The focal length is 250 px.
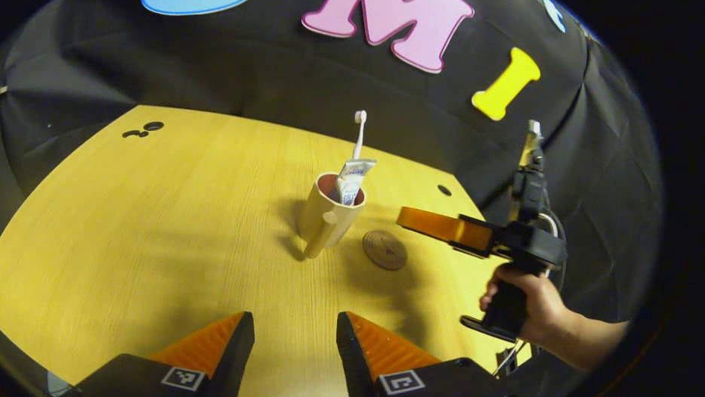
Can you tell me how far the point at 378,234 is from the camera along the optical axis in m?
0.443

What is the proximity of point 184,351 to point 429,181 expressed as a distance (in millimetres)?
771

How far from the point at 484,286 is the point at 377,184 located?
0.381m

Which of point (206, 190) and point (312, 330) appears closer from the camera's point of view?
point (312, 330)

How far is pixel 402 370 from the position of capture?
0.255 ft

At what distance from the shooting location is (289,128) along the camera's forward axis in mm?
648

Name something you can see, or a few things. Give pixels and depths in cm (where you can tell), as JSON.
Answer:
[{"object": "white toothbrush", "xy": [358, 135]}, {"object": "cream mug", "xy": [329, 214], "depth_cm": 28.6}, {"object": "toothpaste tube", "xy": [350, 182], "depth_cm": 30.5}, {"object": "yellow wood-grain desktop", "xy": [134, 249], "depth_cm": 21.1}, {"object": "round brown coaster", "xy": [385, 249], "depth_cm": 41.9}]

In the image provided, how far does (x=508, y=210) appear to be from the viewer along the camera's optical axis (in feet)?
2.838

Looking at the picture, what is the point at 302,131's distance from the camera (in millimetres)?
665

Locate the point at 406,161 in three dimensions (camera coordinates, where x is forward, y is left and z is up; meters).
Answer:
(0.796, -0.187, 0.141)

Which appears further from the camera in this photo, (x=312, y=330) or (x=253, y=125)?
(x=253, y=125)

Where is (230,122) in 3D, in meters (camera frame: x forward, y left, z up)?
(0.559, 0.316, 0.240)

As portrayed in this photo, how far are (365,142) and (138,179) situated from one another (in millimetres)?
601

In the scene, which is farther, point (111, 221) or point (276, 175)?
point (276, 175)

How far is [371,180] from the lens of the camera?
1.956ft

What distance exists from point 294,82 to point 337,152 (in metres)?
0.241

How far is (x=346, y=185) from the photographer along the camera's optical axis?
1.002ft

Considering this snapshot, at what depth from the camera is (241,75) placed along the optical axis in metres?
0.479
